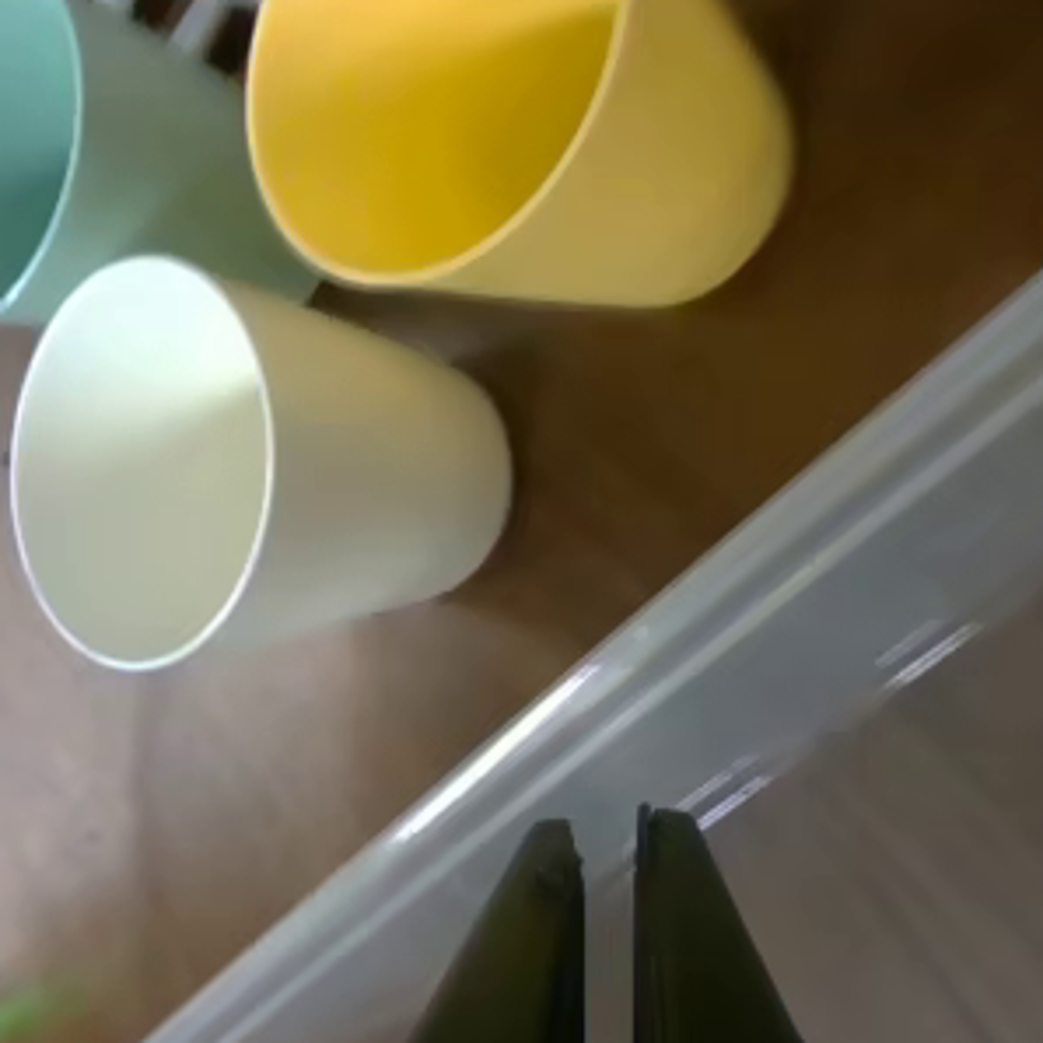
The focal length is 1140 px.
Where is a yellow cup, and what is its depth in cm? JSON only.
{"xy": [526, 145], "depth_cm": 23.1}
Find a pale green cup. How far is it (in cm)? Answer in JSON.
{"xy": [36, 50], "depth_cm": 27.6}
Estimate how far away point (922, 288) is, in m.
0.217
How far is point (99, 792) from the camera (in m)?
0.344
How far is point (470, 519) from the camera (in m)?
0.251
